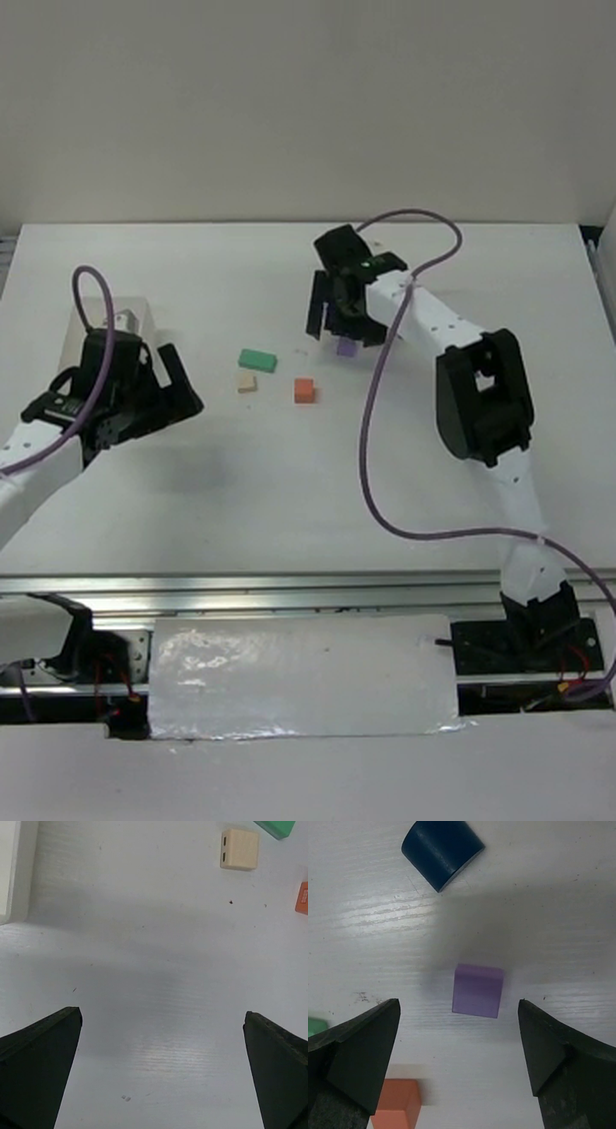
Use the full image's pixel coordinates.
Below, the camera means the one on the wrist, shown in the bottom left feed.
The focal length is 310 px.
Width of the beige block located at <239, 849> please. A rough figure will do. Tell me briefly.
For the beige block located at <239, 849>, the width is 3 cm.
How far away does the beige block located at <239, 849> sit from the point where this was shot? A rough figure will do. Tell me briefly.
From the lens, the beige block located at <239, 849> is about 26 cm away.
